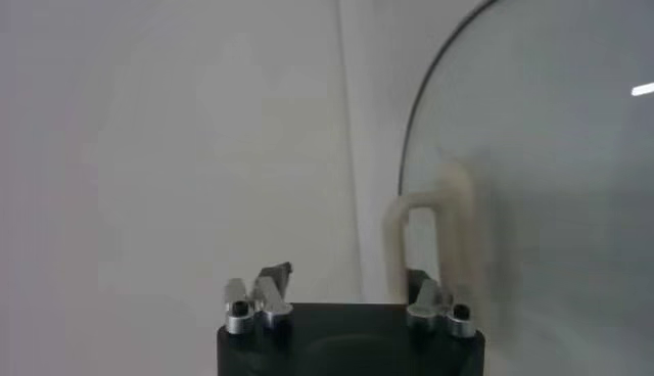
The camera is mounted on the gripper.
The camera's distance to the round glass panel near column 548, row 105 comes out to 16 cm.
